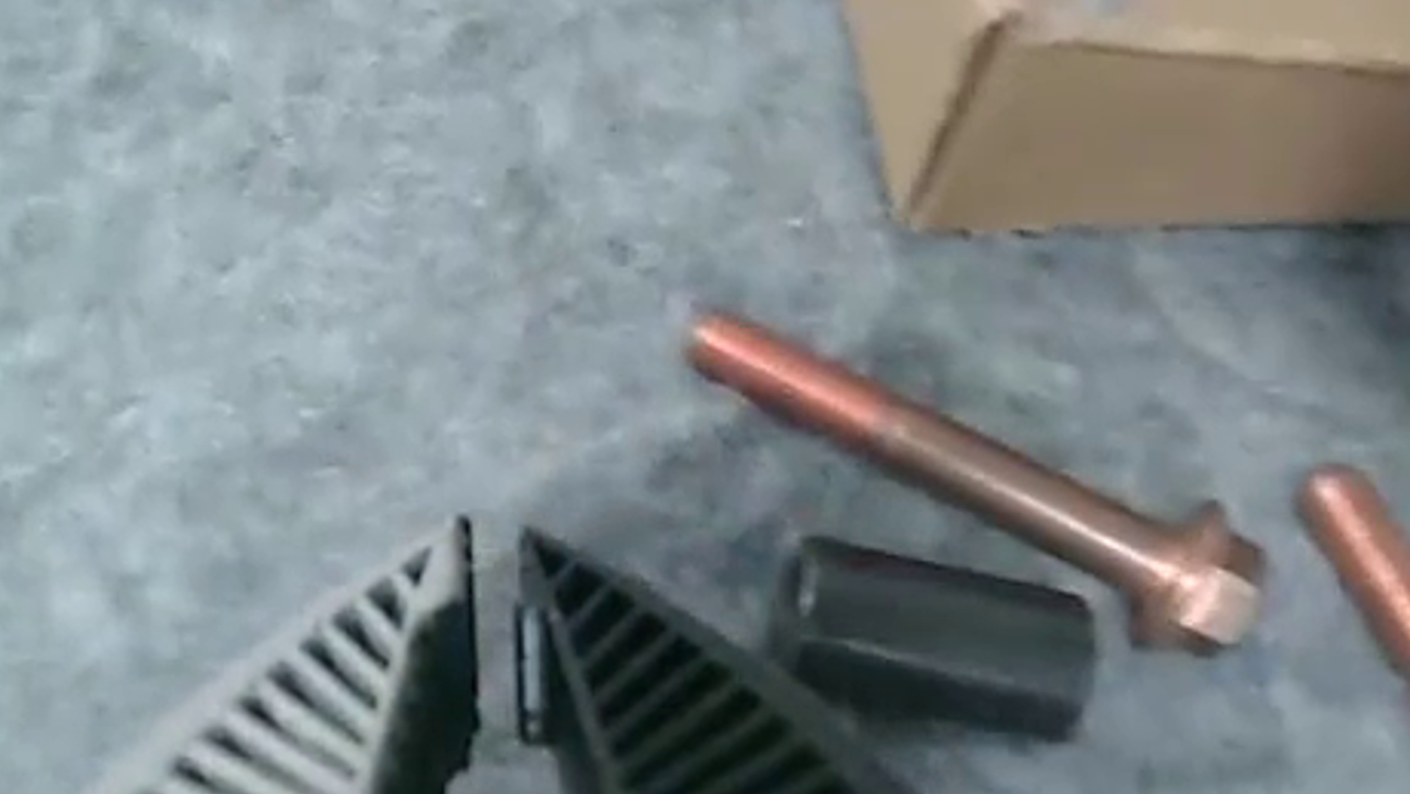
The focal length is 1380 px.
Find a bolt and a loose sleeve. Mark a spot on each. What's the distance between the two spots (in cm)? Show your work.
Bolt: pixel (960, 479), depth ≈ 16.2 cm
Loose sleeve: pixel (936, 636), depth ≈ 14.6 cm
Difference across the image ≈ 1.6 cm
Depth difference = 16.2 - 14.6 = 1.6 cm
Total distance = √(difference across the image² + depth difference²) = √(1.6² + 1.6²) = 2.3 cm
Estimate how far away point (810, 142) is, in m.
0.19
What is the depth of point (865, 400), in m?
0.16
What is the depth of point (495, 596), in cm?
16.1
